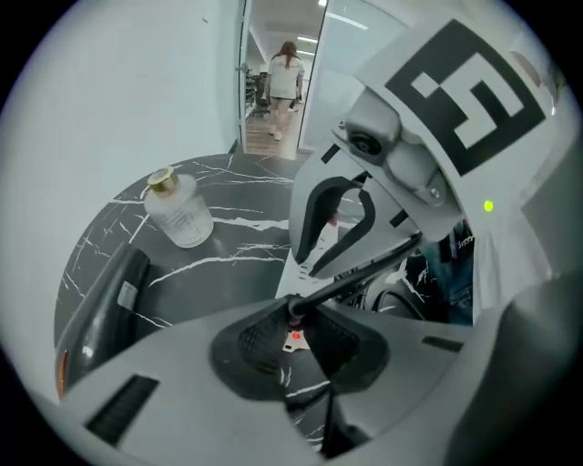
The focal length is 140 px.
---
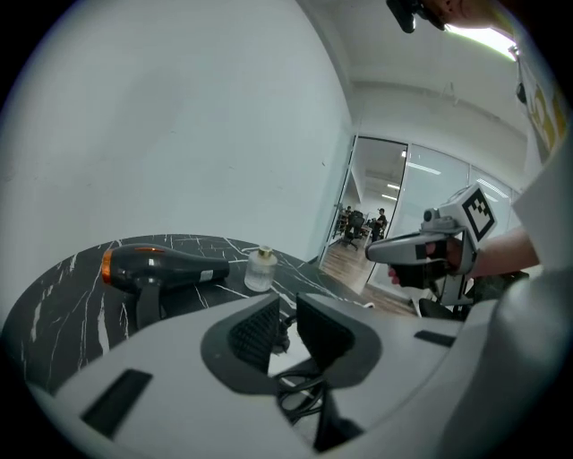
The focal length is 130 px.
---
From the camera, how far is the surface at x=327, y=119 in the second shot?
105.9 cm.
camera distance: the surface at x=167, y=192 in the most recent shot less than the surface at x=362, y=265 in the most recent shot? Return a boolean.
true
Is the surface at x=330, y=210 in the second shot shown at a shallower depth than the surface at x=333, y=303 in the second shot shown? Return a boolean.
false
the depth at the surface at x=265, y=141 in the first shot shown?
That's 204.7 cm.
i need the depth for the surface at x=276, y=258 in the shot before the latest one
Maybe 18.2 cm.
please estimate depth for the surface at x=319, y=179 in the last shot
131.4 cm, roughly.
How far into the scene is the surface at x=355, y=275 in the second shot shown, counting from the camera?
The camera is 221.6 cm from the surface at x=355, y=275 in the second shot shown.
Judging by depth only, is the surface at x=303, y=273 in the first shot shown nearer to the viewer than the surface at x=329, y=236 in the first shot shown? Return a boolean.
true
